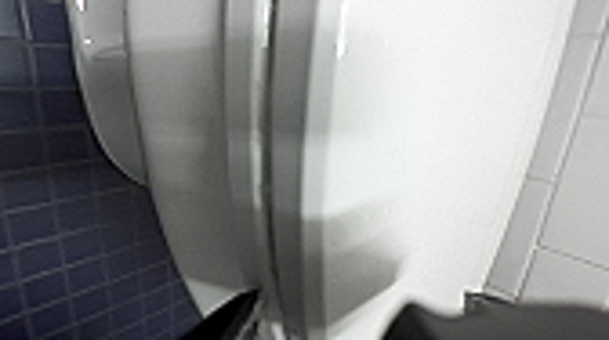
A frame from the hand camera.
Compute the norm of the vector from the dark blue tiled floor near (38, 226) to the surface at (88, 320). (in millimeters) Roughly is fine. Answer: 180 mm.
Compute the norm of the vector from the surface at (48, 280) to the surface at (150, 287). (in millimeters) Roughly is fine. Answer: 157 mm.
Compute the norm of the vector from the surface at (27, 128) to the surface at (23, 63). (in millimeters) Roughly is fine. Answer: 79 mm.
